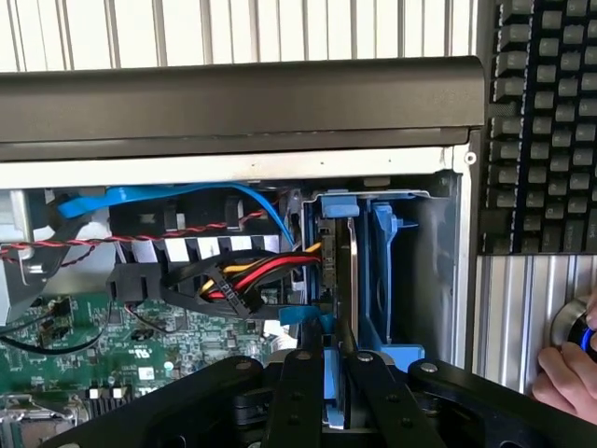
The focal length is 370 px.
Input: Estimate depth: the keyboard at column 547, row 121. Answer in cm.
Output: 28.3cm
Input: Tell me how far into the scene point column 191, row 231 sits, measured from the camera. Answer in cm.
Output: 20.6cm
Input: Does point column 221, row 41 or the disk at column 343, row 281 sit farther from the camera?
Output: point column 221, row 41
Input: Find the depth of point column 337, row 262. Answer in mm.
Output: 177mm
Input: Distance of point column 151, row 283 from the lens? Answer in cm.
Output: 23.8cm
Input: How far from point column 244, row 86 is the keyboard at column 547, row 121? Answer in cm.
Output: 25.6cm
